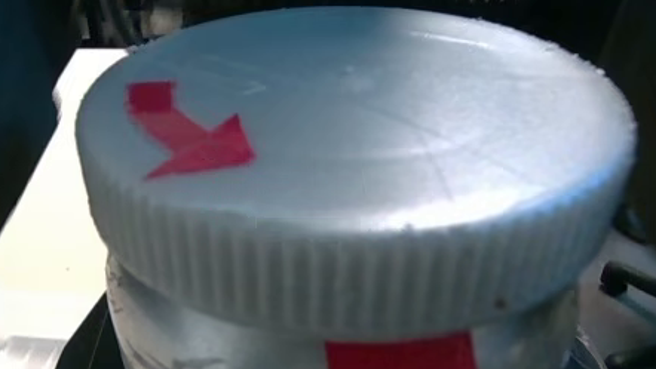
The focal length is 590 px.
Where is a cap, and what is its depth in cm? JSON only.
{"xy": [362, 174], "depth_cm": 5.5}
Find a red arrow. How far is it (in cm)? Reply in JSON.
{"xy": [198, 148], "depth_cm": 6.0}
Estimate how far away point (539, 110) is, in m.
0.062
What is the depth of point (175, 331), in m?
0.065
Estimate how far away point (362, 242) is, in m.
0.050
